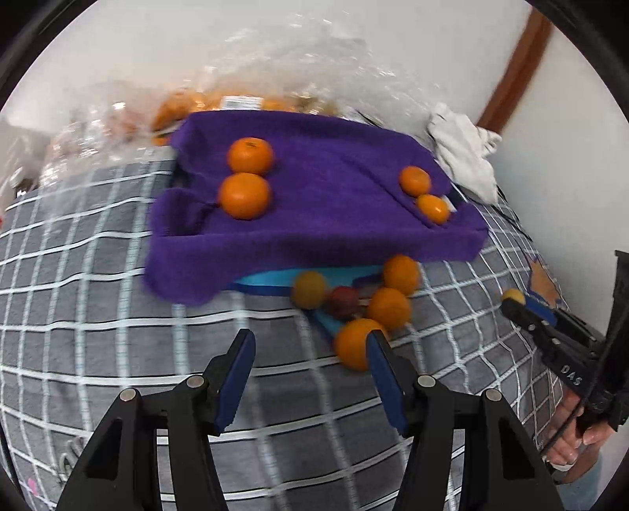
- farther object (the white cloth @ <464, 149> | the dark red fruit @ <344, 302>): the white cloth
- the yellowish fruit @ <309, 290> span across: 0.024 m
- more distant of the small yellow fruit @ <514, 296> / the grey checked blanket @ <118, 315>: the small yellow fruit
